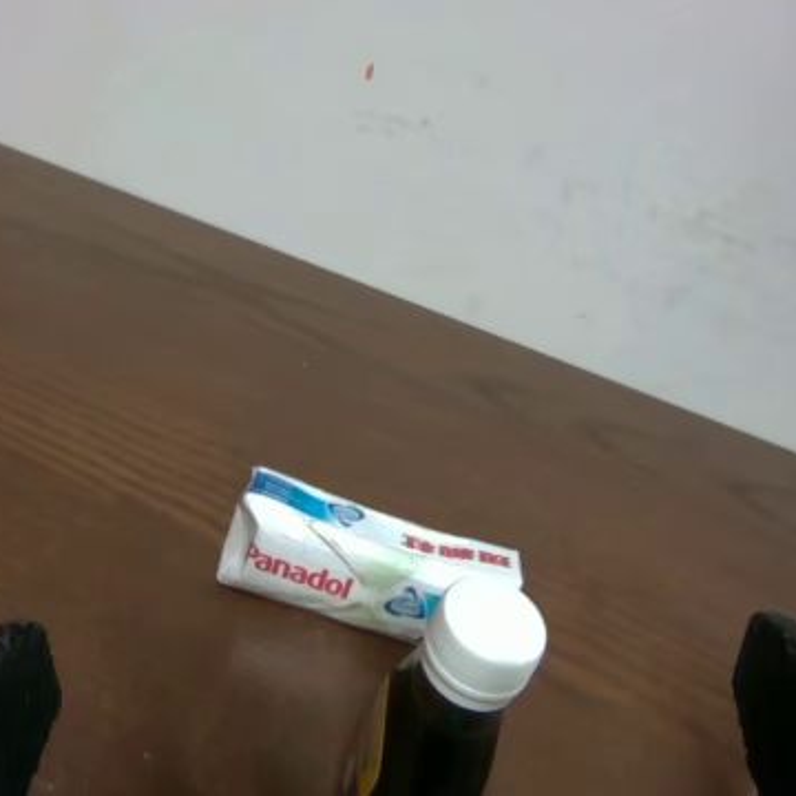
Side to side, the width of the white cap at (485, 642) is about 2.8 centimeters.
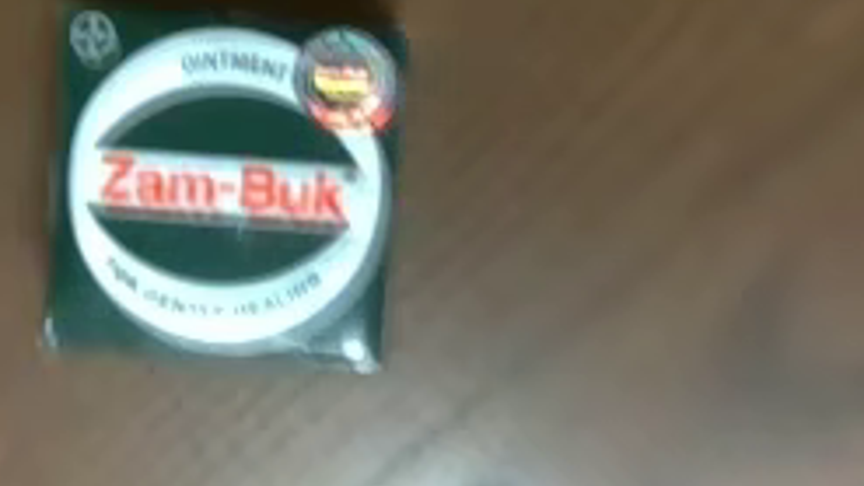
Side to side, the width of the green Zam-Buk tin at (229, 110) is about 5.9 centimeters.
